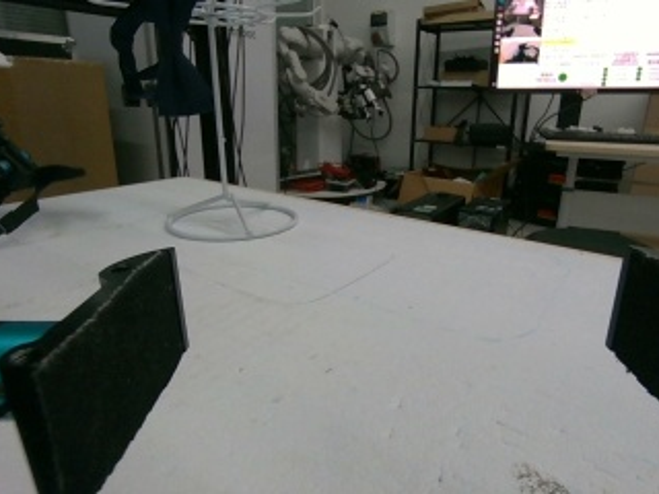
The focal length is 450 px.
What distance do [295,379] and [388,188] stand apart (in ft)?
10.022

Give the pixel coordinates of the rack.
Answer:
(221,124)

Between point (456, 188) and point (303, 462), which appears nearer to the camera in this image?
point (303, 462)

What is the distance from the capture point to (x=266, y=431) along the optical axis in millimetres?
189

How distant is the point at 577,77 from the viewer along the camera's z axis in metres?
1.500

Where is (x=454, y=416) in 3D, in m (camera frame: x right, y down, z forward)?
(0.055, 0.075, 0.195)

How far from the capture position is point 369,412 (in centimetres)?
19.9

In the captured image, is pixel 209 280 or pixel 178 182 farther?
pixel 178 182

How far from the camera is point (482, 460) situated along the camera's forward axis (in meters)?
0.172

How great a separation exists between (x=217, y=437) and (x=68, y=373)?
0.457 feet

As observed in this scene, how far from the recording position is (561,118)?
1.645m

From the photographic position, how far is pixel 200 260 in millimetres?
378

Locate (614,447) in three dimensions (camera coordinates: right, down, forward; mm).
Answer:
(116, 82, 177)

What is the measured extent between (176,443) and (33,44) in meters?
2.188

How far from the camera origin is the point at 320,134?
123.40 inches

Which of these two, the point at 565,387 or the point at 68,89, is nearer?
the point at 565,387

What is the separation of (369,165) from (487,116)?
0.893 metres

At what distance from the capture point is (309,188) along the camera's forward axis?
9.890 feet
